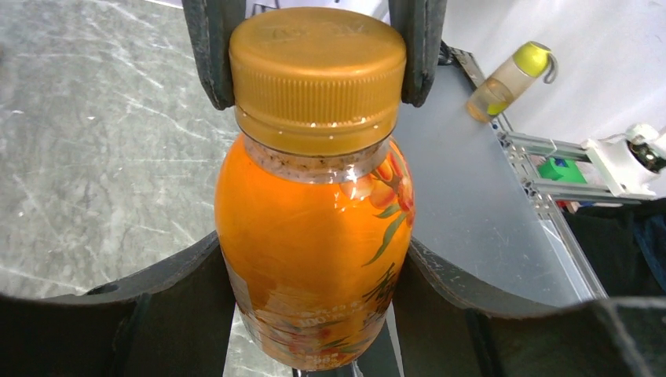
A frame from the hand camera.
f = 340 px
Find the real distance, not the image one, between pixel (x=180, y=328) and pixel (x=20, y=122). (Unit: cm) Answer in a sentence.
Measured point to point, pixel (x=180, y=328) and pixel (x=20, y=122) are 43.0 centimetres apart.
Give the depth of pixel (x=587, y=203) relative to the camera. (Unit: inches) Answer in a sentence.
From the lens, pixel (x=587, y=203) is about 30.1 inches away.
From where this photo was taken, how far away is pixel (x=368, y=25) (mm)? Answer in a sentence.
From where the picture was taken, pixel (x=368, y=25) is about 77 millimetres away.
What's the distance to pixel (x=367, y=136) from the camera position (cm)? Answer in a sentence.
The camera is separated from pixel (x=367, y=136) by 7.3 centimetres.
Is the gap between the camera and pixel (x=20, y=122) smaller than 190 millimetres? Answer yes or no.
No.
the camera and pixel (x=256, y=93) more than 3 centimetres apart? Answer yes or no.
Yes.
